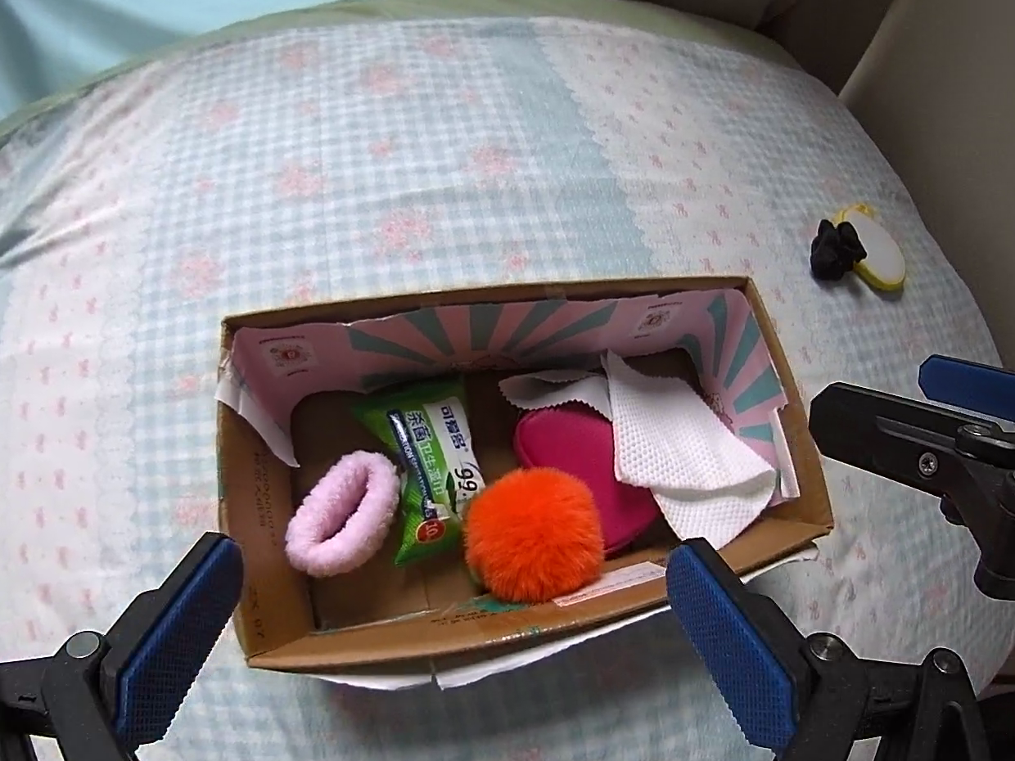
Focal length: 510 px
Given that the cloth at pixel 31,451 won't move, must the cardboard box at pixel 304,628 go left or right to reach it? left
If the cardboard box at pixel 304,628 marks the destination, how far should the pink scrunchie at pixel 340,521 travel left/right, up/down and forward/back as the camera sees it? left by 0.023 meters, down by 0.062 meters, back by 0.011 meters
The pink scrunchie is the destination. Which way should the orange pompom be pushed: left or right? left
